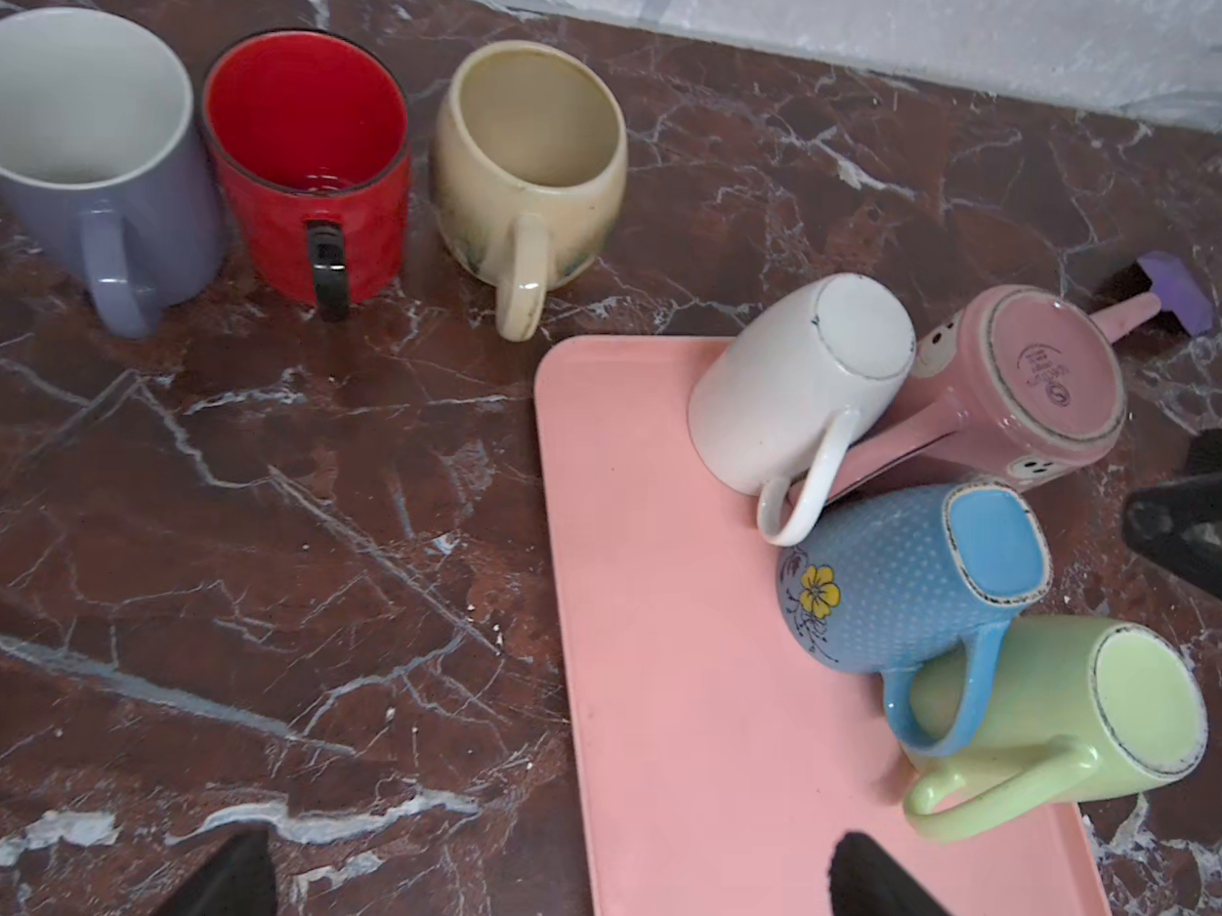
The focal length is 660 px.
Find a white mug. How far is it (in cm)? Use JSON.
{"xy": [801, 383], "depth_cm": 29.7}
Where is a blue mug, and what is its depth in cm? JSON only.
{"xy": [918, 569], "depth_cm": 27.8}
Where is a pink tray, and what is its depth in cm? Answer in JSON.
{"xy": [736, 749], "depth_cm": 32.8}
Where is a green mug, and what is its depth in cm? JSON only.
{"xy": [1094, 728], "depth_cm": 26.0}
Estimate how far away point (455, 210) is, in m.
0.32
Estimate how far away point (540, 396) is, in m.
0.35
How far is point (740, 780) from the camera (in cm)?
32.5
